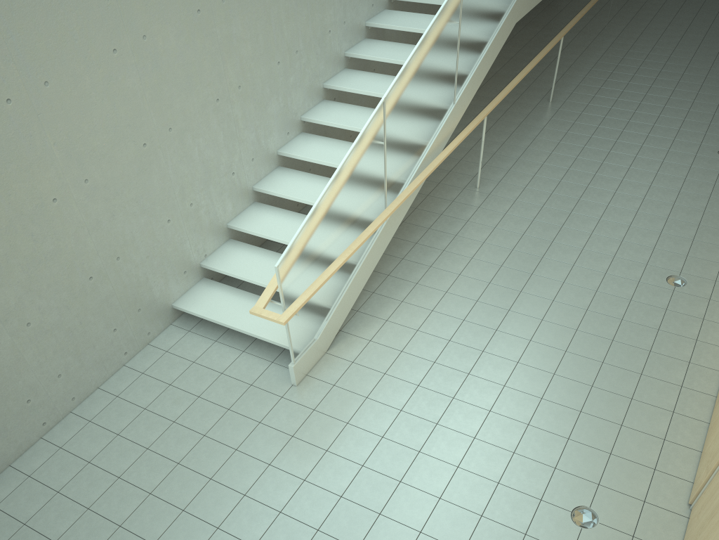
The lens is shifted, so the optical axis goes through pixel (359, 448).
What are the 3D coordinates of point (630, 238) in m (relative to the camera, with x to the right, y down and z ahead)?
(2.87, -2.22, 6.30)

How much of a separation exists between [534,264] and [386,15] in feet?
11.5

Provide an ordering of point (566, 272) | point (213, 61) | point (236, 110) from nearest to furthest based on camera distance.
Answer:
point (213, 61) → point (236, 110) → point (566, 272)

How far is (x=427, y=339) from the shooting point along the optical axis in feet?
17.9

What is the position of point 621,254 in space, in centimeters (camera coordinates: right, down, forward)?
(269, -200, 614)

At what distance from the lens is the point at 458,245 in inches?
251

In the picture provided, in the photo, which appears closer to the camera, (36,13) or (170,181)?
(36,13)

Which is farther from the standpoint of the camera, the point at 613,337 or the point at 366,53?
the point at 366,53

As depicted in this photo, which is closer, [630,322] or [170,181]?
[170,181]

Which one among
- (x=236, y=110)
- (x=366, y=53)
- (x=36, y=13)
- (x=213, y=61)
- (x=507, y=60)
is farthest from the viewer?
(x=507, y=60)

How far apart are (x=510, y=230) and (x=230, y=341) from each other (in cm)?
331

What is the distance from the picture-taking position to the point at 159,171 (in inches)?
197

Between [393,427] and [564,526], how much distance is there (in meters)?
1.49

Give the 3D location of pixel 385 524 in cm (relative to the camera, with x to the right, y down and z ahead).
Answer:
(19, 53, 422)

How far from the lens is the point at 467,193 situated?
7048 mm

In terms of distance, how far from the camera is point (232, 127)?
218 inches

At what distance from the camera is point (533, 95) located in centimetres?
873

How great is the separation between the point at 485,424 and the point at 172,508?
250 centimetres

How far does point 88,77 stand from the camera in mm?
4156

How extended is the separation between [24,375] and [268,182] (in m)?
3.13

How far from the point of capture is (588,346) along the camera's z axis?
17.3ft

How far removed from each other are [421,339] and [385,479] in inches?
63.1

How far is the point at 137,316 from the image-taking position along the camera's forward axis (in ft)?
17.6
